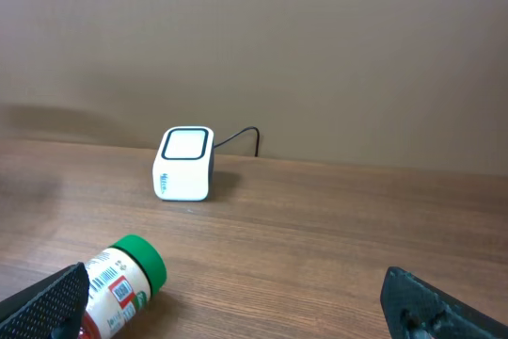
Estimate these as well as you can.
From the tips of the fingers, how far forward along the approach axis is the white scanner?
approx. 0.361 meters

Is the white scanner leftwards compared to the claw? Yes or no?
yes

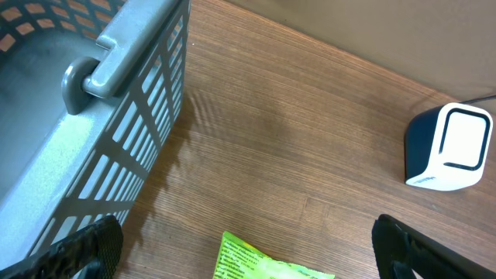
From the tips of the fingers, how far forward along the approach axis is the green packet?
approx. 0.141 meters

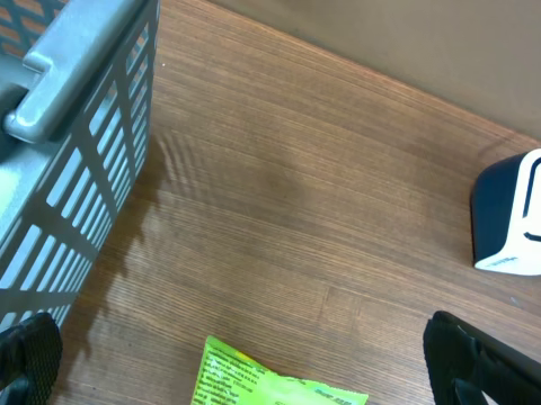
From the tips of the fingers, how far forward along the approach axis is the grey plastic basket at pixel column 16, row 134?
approx. 0.044 meters

